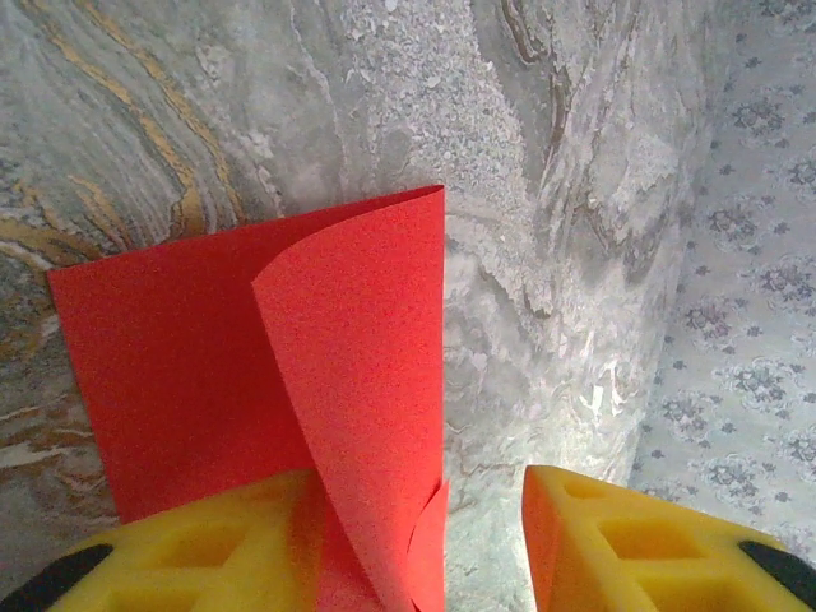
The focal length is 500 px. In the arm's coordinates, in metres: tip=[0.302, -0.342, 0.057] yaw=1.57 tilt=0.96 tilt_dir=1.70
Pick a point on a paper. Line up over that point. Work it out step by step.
Paper: pixel (357, 357)
Where the gripper would land: (310, 442)
Offset right in the image ≈ 0.019 m
Offset up in the image ≈ 0.012 m
Image right, in the arm's axes = (cos(yaw), sin(yaw)) = (cos(1.57), sin(1.57)) = (0.001, 1.000)
Image up, in the arm's axes = (-sin(yaw), cos(yaw)) = (-1.000, 0.001)
Move = offset right × image right + offset up × image up = 0.019 × (0.001, 1.000) + 0.012 × (-1.000, 0.001) = (-0.012, 0.019) m
New position = tip + move = (0.302, -0.342) + (-0.012, 0.019) = (0.290, -0.323) m
Distance to move = √((-0.012)² + 0.019²) = 0.022 m
Lined up before moving (within 0.02 m)? 0.022 ≥ 0.02, so no
